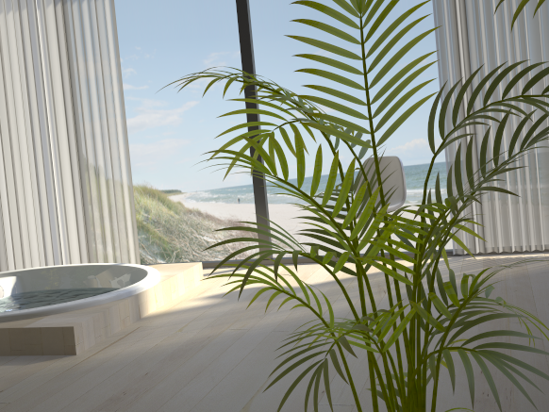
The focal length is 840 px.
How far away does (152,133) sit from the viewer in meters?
15.3

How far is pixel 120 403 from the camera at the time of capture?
2.85 metres

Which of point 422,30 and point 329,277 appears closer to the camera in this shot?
point 329,277

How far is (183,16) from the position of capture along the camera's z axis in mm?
15316

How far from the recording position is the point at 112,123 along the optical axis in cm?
568

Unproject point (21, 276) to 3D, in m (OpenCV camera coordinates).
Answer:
(-1.62, 0.45, 5.27)

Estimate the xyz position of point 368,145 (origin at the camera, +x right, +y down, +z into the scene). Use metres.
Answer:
(0.17, -0.11, 1.56)

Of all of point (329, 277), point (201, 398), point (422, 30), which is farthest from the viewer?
point (422, 30)

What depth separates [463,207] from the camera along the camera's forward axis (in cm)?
155

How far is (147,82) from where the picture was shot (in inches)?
599

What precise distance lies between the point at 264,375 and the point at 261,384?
0.33ft

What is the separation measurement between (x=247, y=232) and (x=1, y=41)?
10.2m

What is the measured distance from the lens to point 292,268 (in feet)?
17.7

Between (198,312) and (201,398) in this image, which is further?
(198,312)

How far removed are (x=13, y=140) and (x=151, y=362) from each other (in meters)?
3.08

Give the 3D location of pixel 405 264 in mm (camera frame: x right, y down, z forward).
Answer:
(796, 356, 5169)

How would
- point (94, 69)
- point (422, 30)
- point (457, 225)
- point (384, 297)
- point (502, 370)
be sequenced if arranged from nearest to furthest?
point (502, 370)
point (457, 225)
point (384, 297)
point (94, 69)
point (422, 30)

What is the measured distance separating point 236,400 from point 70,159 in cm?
339

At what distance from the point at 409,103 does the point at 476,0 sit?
1050 cm

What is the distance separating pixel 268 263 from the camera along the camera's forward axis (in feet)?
18.3

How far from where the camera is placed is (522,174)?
16.6 ft

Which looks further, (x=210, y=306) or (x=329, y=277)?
(x=329, y=277)

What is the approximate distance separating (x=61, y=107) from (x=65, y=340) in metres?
2.62
